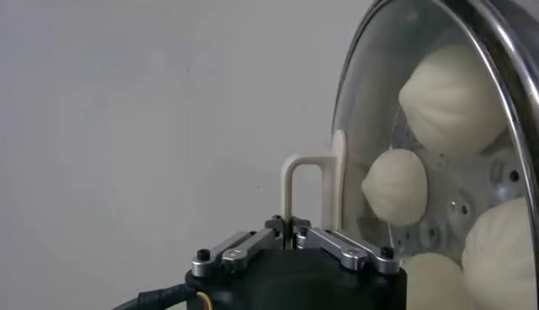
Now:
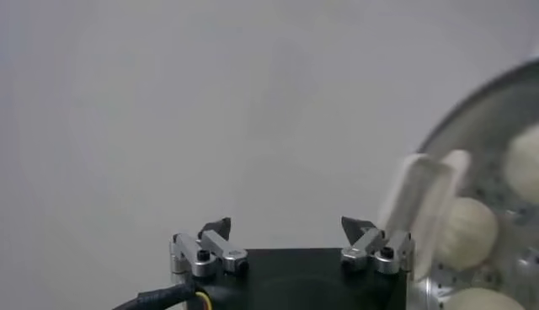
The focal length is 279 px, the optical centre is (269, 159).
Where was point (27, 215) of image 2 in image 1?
out of view
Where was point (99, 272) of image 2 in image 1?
out of view
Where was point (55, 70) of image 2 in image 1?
out of view
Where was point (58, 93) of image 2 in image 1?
out of view
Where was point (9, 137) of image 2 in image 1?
out of view
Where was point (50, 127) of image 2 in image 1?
out of view
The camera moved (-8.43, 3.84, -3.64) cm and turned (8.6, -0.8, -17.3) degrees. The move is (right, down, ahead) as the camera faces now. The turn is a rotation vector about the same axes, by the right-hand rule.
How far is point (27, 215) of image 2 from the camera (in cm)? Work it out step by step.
In image 1: out of view, so can't triangulate
Depth ≈ 46.1 cm
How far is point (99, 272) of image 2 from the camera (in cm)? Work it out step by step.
In image 1: out of view, so can't triangulate
Depth ≈ 46.0 cm
